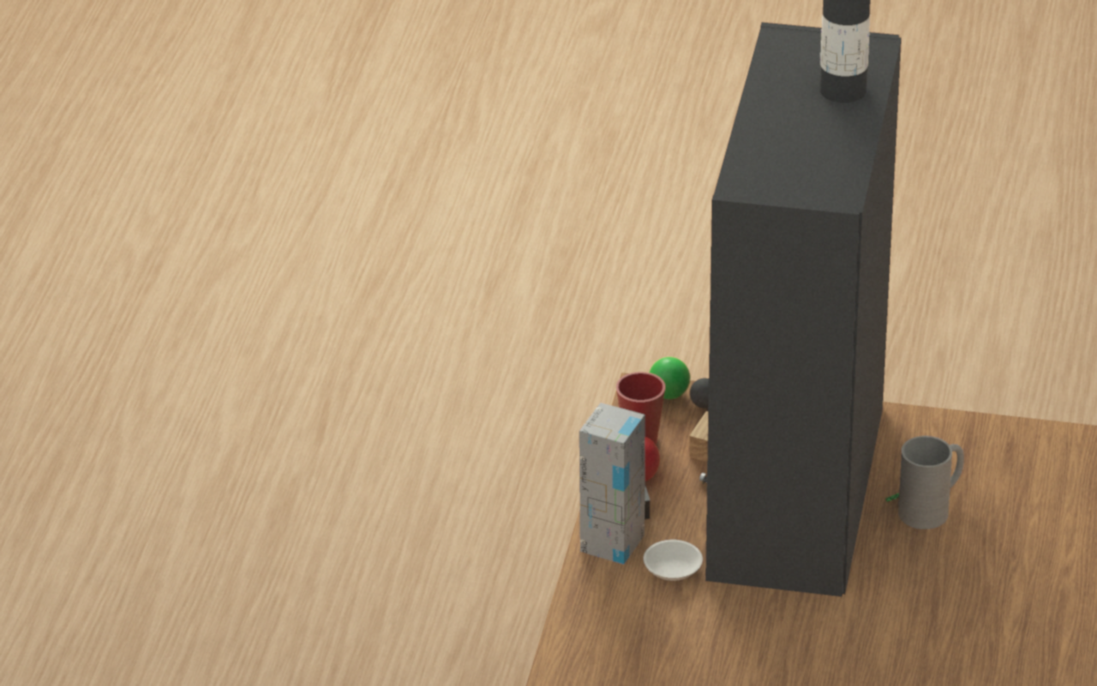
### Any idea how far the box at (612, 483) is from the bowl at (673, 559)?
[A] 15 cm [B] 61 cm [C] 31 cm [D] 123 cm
[A] 15 cm

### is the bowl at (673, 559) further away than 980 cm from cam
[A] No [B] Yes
[A] No

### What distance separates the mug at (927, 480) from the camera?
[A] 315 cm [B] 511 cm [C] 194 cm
[B] 511 cm

